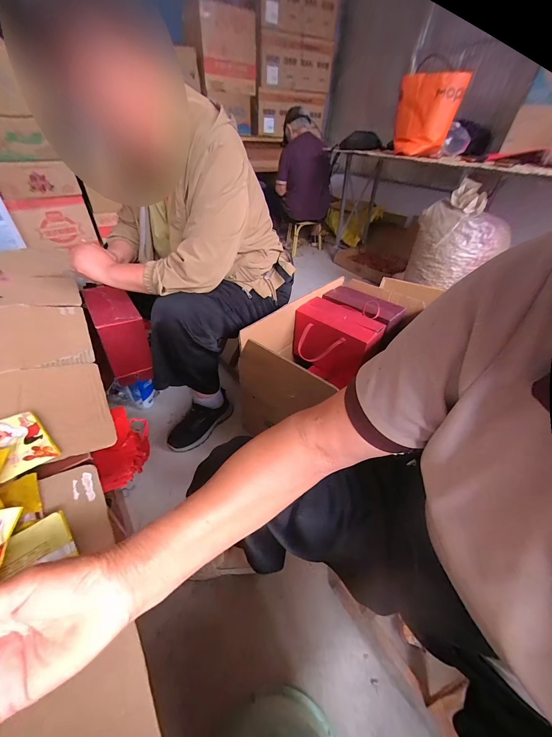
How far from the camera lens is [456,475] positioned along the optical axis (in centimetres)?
22.1

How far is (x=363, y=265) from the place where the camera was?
193.8 cm

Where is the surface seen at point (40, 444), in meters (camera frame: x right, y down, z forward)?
(-0.326, 0.106, 0.377)

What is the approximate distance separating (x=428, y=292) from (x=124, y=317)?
128.0 cm

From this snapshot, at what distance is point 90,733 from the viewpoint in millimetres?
206

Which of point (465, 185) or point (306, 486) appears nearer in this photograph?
point (306, 486)

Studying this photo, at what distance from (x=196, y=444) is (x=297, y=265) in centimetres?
167.2

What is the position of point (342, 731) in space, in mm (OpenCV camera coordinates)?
(123, 674, 505)

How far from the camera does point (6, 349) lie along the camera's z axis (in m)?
0.528

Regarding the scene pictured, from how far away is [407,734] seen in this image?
1.660ft

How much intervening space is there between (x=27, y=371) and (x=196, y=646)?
0.623 m

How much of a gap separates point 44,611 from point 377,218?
100.94 inches

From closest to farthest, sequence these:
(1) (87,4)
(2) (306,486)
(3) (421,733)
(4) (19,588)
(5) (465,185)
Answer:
(4) (19,588)
(2) (306,486)
(1) (87,4)
(3) (421,733)
(5) (465,185)

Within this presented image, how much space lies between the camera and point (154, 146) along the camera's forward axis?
2.032ft

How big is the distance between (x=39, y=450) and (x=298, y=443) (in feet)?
1.158

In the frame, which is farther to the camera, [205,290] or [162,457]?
[162,457]

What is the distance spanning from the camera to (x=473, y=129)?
62.00 inches

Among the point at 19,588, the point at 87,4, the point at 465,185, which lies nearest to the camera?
the point at 19,588

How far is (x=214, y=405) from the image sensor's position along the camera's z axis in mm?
935

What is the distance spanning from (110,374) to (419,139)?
1747 millimetres

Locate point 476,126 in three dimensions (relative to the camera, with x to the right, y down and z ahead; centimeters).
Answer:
(117.4, -141.4, 158.9)

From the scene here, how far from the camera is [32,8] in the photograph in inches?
16.99

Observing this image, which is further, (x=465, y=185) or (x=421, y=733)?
(x=465, y=185)
